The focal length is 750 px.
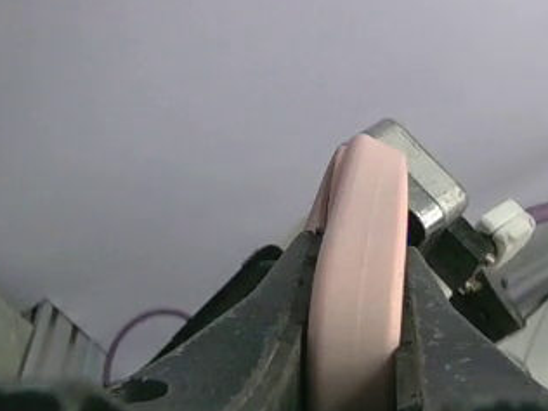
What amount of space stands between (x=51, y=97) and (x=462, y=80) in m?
0.41

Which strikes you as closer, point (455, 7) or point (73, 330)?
point (455, 7)

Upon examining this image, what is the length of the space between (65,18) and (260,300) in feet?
2.06

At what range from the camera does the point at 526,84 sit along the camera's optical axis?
0.80 m

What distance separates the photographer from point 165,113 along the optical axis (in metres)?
0.74

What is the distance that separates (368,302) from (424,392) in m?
0.03

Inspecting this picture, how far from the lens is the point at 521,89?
800 millimetres

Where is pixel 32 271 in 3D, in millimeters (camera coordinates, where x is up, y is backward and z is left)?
(-65, -805, 238)

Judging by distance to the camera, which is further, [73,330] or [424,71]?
[73,330]

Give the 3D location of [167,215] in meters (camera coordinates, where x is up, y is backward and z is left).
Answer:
(-0.010, -0.791, 0.104)

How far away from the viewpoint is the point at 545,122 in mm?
830

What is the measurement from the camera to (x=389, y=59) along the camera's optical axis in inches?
29.38

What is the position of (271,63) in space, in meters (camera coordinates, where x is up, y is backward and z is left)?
(0.137, -0.723, 0.000)

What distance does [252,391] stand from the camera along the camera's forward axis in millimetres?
78

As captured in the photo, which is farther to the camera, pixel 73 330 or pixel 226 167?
pixel 73 330

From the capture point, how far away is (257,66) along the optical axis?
72.4 cm

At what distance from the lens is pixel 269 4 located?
2.285ft

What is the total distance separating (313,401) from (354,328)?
0.01 m

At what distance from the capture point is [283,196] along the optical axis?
31.21 inches

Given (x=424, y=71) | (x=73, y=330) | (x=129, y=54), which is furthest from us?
(x=73, y=330)

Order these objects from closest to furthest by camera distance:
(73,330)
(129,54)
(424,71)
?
(129,54) → (424,71) → (73,330)

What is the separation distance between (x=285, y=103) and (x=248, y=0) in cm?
10.7

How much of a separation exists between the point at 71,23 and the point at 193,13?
0.10 m
